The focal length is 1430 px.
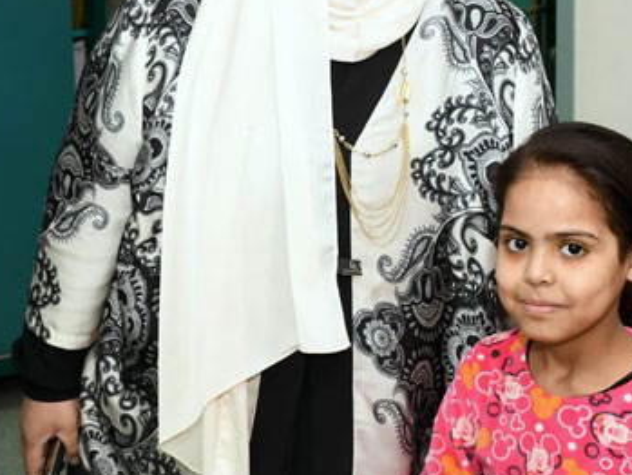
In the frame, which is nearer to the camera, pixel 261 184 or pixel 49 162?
pixel 261 184

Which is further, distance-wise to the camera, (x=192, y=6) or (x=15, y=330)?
(x=15, y=330)

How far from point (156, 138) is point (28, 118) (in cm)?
272

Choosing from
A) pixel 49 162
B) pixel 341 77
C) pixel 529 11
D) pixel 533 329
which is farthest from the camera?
pixel 529 11

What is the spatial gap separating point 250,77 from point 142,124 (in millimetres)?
132

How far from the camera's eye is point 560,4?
3.45m

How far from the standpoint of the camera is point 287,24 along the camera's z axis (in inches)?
58.3

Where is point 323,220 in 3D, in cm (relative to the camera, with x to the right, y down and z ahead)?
(1, -2, 148)

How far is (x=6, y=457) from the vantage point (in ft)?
12.8

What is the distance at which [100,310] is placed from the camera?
1.59 meters

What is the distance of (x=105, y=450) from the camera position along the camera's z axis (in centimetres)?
158

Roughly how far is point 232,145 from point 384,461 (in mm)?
363

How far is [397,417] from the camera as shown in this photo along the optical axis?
4.91 ft

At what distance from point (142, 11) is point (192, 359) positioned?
14.7 inches

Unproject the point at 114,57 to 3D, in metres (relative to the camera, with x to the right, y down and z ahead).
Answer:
(-0.21, -0.19, 1.54)

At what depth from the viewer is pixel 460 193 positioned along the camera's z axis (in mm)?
1456

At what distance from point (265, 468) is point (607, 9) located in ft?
6.94

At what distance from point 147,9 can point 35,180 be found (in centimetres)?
272

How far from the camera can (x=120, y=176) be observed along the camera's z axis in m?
1.54

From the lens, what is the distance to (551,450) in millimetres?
1300

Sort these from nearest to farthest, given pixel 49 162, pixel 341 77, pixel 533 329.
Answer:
pixel 533 329, pixel 341 77, pixel 49 162

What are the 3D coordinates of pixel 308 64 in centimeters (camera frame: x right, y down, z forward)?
(-1, -18, 149)
